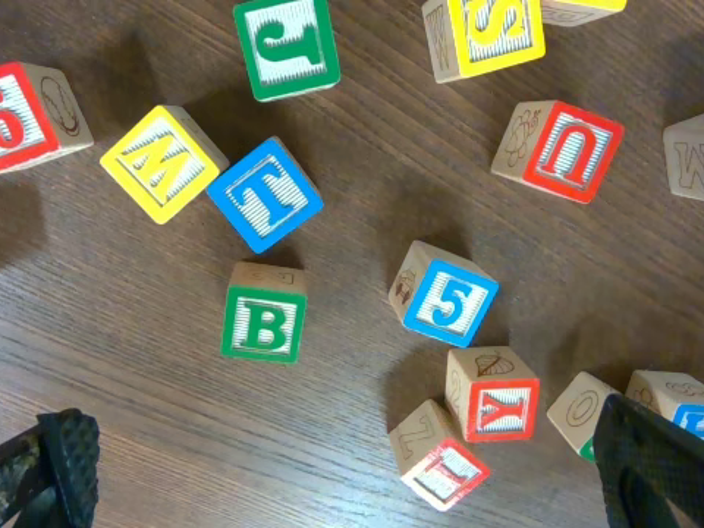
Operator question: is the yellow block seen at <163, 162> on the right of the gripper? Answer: no
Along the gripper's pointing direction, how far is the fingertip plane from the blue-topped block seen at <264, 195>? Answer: 9.1cm
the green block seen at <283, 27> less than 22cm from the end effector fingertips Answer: yes
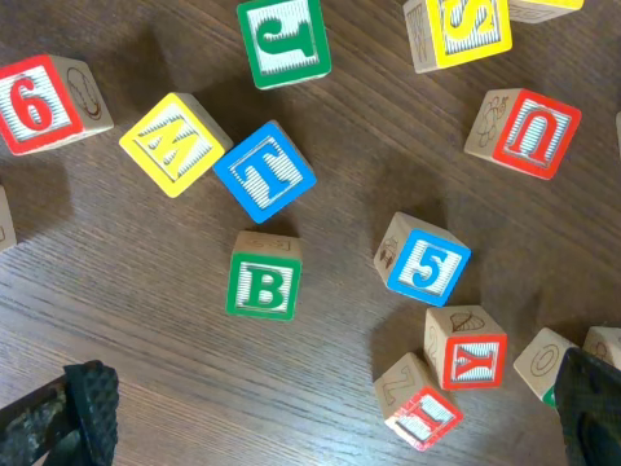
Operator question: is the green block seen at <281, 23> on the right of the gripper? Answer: no
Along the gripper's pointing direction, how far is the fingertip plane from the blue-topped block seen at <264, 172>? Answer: 9.1cm
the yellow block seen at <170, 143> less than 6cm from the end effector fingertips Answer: no
